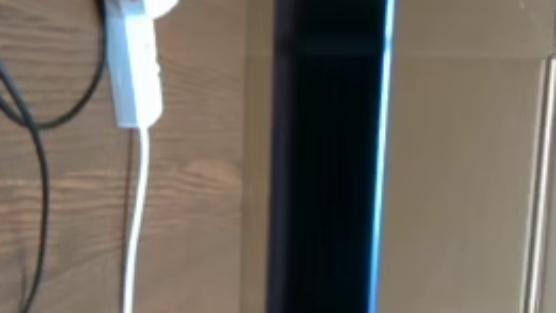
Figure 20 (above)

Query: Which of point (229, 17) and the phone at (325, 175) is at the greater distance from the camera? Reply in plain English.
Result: Point (229, 17) is further.
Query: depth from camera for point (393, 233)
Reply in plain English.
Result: About 103.3 centimetres from the camera.
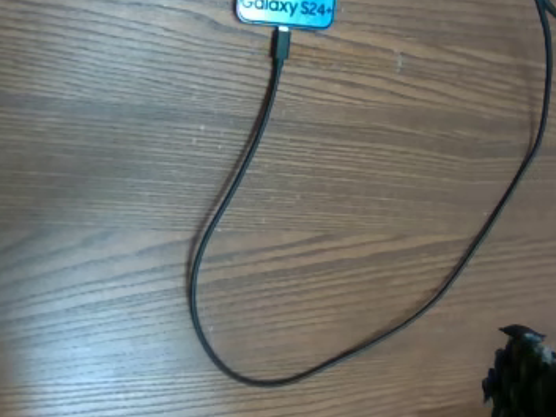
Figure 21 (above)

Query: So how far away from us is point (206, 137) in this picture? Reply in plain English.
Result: It's roughly 37.0 centimetres from the lens.
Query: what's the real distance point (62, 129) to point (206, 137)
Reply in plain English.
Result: It's about 10.2 centimetres.
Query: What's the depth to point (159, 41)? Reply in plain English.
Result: Depth: 33.8 centimetres.
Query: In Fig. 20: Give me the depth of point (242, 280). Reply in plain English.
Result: Maybe 107.4 centimetres.
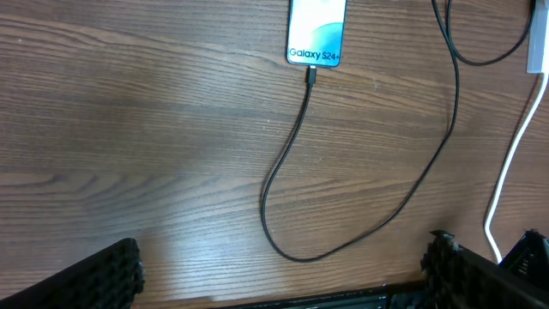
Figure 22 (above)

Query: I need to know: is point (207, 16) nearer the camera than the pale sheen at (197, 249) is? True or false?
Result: True
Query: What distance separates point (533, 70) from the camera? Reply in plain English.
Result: Roughly 48.3 centimetres from the viewpoint.
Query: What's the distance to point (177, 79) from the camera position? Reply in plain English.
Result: Roughly 32.8 centimetres.
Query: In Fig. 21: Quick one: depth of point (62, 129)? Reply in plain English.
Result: About 32.7 centimetres.
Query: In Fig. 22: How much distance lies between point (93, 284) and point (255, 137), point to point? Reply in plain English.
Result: My estimate is 31.0 centimetres.
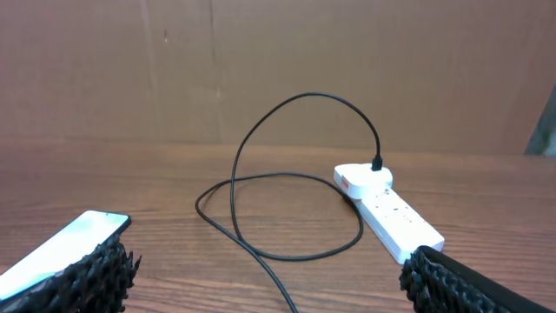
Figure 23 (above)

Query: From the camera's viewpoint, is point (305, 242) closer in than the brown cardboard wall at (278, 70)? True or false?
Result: True
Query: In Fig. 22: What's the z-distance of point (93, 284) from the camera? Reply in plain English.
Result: Close to 6.9 centimetres.
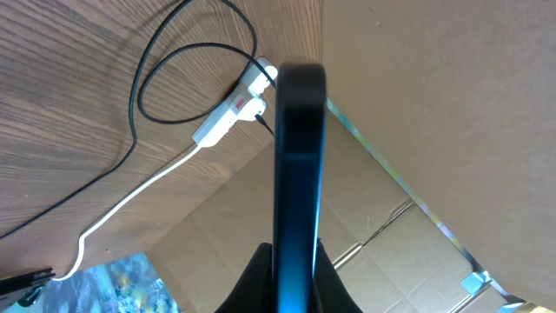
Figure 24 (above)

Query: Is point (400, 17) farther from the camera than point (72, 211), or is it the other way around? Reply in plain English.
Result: It would be point (72, 211).
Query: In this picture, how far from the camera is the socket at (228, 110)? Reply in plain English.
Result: Roughly 51.1 centimetres from the viewpoint.
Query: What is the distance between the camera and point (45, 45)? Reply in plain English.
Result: I'd say 24.2 centimetres.
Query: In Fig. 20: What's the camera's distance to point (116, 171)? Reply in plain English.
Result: Looks like 65.0 centimetres.
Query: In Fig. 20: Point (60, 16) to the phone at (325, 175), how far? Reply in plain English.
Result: Around 54.6 centimetres.
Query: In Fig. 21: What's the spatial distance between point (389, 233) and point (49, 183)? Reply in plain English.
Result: The distance is about 28.5 centimetres.
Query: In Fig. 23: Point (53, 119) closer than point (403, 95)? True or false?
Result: False
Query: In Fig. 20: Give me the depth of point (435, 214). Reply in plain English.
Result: Close to 101.7 centimetres.
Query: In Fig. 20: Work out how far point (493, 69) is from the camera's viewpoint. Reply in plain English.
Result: Somewhere near 99.5 centimetres.
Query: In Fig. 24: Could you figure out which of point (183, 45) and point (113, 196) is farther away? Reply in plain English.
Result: It would be point (113, 196).
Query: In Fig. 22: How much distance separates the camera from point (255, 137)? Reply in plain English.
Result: 37.3 centimetres.
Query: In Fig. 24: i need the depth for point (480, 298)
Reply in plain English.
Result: Roughly 81.8 centimetres.
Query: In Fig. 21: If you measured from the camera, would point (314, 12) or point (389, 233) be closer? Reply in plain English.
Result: That would be point (314, 12).
